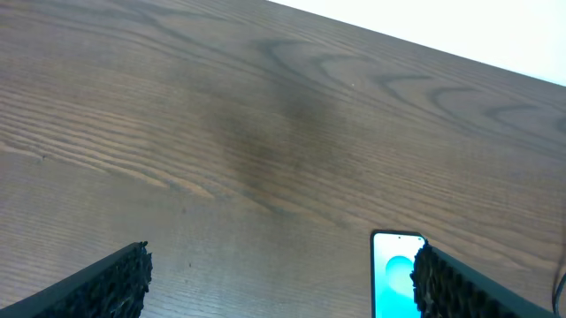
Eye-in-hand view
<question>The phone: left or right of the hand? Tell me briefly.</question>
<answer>Confirmed: right.</answer>
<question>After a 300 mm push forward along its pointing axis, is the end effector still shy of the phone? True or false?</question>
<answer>False</answer>
